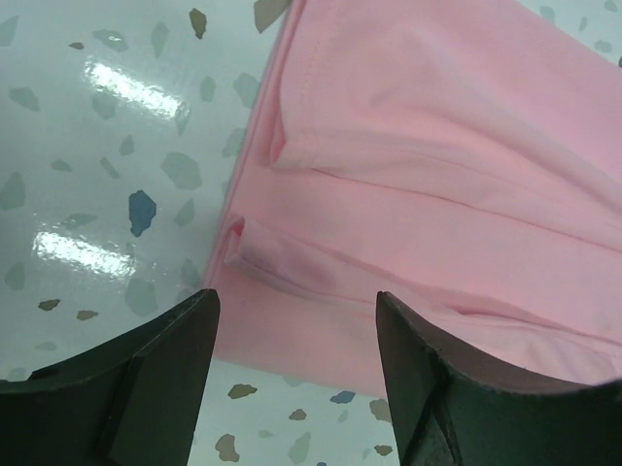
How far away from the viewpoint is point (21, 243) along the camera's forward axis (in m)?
0.168

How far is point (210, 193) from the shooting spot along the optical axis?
18.6cm

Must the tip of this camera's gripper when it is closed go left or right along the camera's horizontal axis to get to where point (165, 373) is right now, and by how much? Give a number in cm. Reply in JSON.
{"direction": "left", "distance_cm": 3.0}

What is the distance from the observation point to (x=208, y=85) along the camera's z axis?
177 millimetres

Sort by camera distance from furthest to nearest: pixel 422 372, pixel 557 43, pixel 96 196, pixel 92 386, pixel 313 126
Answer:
pixel 557 43
pixel 313 126
pixel 96 196
pixel 422 372
pixel 92 386

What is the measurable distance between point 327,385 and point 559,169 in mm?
200

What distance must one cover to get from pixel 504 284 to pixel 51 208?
0.844 ft

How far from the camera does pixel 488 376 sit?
0.070 m

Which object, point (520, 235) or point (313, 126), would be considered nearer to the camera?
point (313, 126)

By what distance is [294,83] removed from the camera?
18.7 cm

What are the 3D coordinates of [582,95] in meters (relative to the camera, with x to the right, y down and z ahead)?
(0.167, -0.089, 0.236)

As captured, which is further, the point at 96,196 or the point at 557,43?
the point at 557,43

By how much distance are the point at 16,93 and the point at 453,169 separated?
216 mm

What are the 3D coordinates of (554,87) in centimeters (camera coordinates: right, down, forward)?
(14.5, -9.1, 22.9)

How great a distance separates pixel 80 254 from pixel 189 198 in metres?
0.056

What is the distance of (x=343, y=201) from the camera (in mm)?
205

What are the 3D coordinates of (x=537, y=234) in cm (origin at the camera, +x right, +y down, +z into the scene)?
(14.4, -0.1, 24.6)

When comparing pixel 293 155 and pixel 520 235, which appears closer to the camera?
pixel 293 155

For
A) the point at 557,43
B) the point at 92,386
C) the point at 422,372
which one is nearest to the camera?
the point at 92,386

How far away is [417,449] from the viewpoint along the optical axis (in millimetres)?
90

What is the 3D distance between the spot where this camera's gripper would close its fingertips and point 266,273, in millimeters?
54

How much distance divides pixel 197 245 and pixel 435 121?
0.145 metres

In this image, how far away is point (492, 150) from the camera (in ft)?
0.739

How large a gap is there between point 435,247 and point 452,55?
0.354 ft

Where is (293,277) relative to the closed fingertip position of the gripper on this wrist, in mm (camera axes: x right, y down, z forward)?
(-5, -2, 56)

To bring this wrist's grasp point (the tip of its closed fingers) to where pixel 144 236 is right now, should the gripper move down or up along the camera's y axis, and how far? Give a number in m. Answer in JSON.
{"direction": "up", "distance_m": 0.024}

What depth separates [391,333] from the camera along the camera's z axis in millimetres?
119
